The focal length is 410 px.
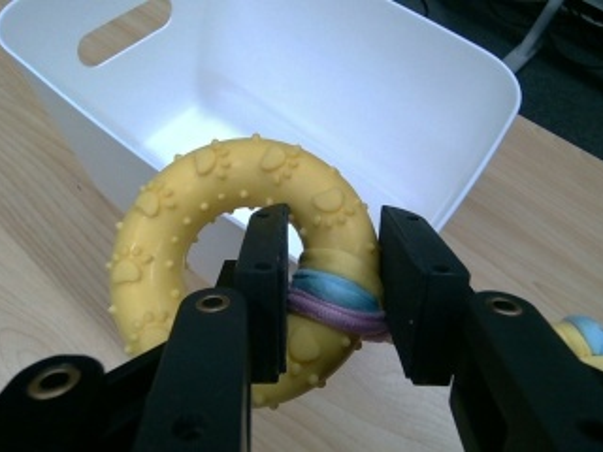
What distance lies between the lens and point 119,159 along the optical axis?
205mm

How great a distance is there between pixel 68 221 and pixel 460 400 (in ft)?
1.088

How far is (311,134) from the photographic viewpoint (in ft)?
1.220

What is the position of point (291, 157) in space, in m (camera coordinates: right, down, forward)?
(-0.003, -0.018, 0.104)

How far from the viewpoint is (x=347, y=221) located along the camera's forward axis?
0.322ft

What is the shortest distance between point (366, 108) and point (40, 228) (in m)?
0.272

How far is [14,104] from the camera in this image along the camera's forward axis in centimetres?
37.7

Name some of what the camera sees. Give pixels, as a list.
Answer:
- yellow rubber ring toy [223,255]

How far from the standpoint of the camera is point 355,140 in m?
0.349

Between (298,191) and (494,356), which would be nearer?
(494,356)

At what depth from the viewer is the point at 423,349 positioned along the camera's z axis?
0.078m

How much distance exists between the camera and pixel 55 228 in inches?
12.58

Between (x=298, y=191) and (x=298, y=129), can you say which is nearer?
(x=298, y=191)

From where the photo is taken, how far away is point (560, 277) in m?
0.336

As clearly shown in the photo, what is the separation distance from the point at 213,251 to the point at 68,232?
162 mm

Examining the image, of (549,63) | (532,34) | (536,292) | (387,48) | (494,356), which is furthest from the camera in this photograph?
(549,63)

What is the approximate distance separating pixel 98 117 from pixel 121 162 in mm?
130

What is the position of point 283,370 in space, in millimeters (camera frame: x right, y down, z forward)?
(-4, 29, 81)
